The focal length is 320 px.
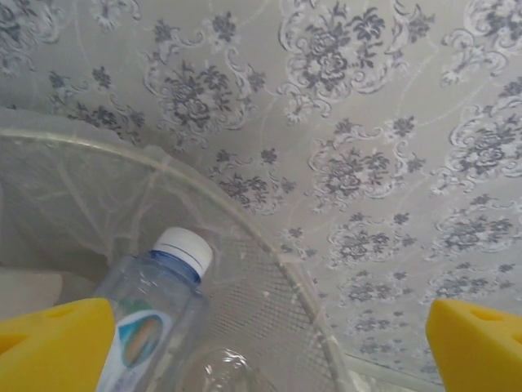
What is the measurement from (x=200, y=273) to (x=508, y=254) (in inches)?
9.92

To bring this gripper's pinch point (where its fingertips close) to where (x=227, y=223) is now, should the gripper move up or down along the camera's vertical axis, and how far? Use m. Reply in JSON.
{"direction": "up", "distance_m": 0.020}

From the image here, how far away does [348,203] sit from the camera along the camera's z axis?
0.245 meters

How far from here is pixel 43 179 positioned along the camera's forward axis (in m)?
0.162

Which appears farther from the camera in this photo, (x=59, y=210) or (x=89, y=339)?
(x=59, y=210)

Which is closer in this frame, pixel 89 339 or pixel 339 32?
pixel 89 339

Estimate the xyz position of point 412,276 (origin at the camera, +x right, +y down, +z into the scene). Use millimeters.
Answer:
(142, 77, 306)

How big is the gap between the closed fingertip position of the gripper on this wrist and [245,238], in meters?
0.081

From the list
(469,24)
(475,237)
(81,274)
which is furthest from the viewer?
(475,237)

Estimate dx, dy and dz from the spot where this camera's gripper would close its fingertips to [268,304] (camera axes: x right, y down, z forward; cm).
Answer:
(0.1, 2.2, 7.7)

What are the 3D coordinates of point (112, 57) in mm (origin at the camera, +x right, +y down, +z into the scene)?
(-89, -81, 185)

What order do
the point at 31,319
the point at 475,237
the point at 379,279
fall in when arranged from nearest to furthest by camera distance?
the point at 31,319
the point at 475,237
the point at 379,279

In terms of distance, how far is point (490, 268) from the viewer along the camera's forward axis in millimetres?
279

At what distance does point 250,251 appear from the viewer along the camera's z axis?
0.567ft

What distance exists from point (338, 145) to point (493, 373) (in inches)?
6.17

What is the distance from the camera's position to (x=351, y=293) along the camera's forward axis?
0.347 meters

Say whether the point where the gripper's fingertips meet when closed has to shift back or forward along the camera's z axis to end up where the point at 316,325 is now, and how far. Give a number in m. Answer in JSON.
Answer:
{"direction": "forward", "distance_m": 0.062}

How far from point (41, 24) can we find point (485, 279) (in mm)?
388

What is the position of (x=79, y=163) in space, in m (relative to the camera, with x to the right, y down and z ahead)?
(-0.095, -0.017, 0.163)

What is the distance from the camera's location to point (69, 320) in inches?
2.98

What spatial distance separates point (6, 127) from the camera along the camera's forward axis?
5.65 inches

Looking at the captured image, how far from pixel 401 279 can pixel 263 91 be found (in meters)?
0.233

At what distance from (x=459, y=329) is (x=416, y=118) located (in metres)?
0.138

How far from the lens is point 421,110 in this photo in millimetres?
181

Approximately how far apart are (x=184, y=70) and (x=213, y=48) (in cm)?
2.3

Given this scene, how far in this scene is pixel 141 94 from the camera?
0.658 ft

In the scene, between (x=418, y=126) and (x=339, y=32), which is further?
(x=418, y=126)
